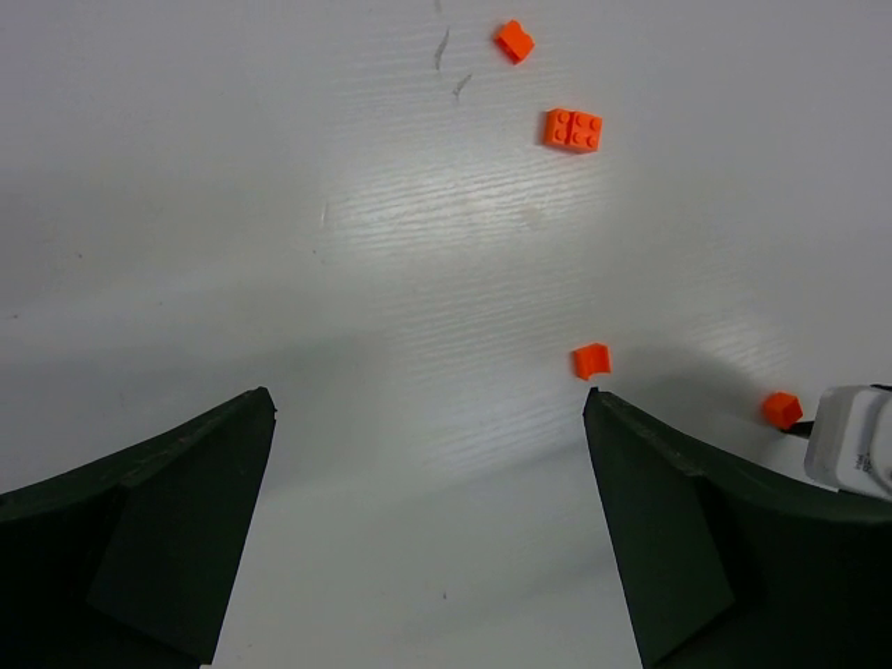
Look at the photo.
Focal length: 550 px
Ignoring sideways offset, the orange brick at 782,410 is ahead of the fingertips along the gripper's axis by 102 mm.
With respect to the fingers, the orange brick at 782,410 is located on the right.
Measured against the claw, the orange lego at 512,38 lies right.
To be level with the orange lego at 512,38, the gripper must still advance 180 mm.
